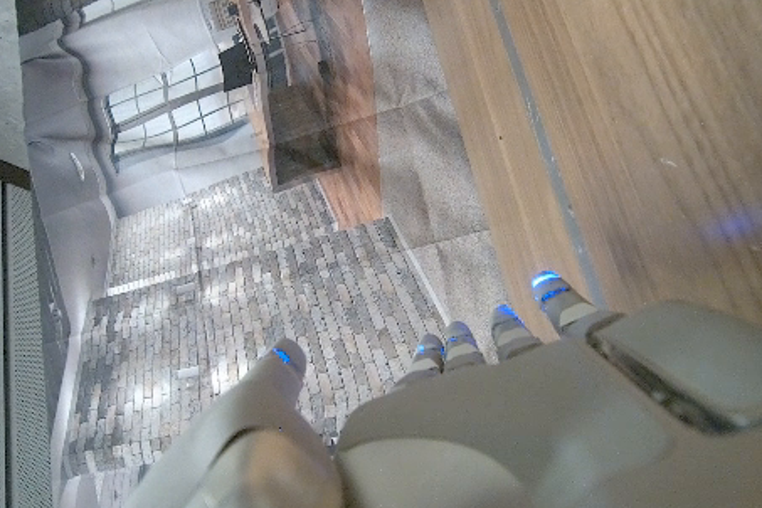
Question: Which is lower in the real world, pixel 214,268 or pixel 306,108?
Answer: pixel 306,108

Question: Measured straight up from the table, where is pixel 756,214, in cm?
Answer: 0.0

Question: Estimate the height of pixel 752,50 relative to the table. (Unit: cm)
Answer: 0.0

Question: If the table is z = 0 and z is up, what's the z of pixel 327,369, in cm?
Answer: 27.5

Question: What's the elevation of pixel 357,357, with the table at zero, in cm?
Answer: 22.5

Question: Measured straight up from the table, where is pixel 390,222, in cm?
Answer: 12.9

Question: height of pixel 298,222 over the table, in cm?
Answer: 27.5

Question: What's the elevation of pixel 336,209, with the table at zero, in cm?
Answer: 20.8

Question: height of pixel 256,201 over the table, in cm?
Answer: 34.0

